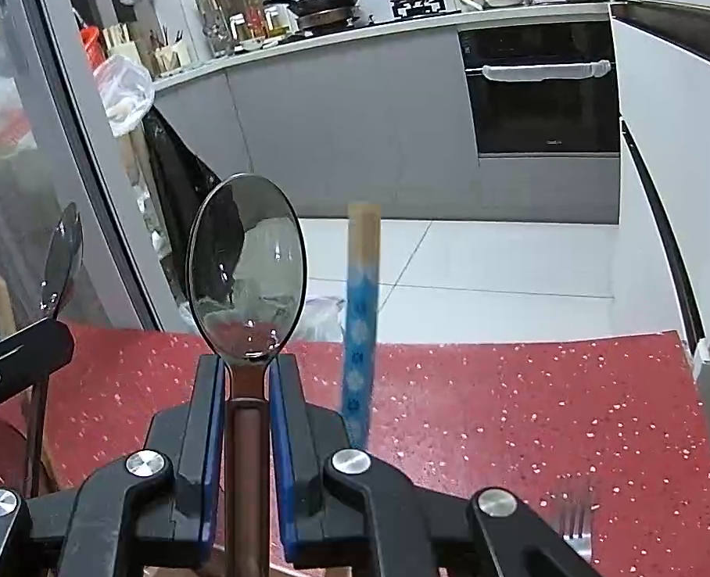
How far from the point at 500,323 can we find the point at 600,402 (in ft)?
3.363

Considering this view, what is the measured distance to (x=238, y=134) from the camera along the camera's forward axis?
2064mm

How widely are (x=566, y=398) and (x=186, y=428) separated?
0.326 m

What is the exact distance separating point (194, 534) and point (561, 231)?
1.806 m

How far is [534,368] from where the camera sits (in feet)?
1.242

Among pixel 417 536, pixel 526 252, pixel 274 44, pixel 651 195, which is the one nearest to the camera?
pixel 417 536

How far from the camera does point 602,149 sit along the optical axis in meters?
1.486

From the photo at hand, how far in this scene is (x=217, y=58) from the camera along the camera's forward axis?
1990mm

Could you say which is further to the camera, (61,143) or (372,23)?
(372,23)

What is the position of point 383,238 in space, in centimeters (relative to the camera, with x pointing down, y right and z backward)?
(-19.4, 11.4, -188.2)

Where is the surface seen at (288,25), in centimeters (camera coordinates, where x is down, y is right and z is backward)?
(-127.2, -27.0, -207.6)

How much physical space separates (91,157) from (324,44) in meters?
1.470

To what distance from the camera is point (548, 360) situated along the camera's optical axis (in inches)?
14.99

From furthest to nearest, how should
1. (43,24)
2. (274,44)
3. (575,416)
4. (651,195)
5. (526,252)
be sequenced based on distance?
(274,44), (526,252), (651,195), (43,24), (575,416)

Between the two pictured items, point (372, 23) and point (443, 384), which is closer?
point (443, 384)

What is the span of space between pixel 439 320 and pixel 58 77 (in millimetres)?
1175

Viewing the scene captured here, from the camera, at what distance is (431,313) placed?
1.423 m

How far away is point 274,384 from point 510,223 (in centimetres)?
180.9

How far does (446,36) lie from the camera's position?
149.5 cm

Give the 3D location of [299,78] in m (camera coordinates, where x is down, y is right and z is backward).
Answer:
(-0.840, -0.199, -1.798)

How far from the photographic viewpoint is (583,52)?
4.403ft

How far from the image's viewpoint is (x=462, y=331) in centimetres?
132.5
